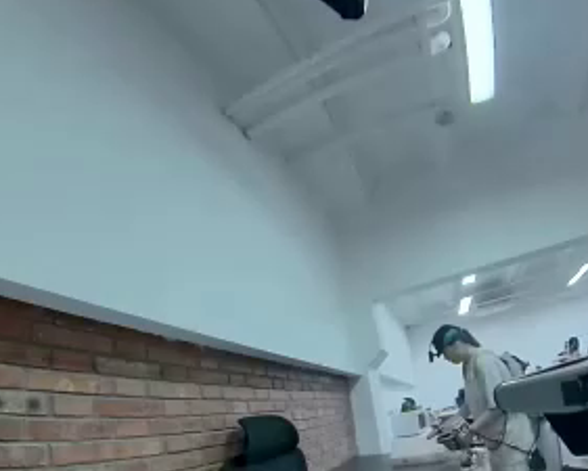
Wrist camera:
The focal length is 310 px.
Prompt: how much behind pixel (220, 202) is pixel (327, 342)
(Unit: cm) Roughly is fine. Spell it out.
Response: Sixty-four centimetres

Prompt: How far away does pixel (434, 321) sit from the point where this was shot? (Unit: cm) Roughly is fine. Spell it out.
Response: Six hundred centimetres

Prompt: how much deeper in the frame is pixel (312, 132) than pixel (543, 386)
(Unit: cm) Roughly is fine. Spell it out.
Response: Two hundred thirty-eight centimetres

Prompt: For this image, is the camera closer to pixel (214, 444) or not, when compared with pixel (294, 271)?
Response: Yes

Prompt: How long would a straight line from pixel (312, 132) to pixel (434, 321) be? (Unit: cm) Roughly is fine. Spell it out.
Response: Five hundred one centimetres

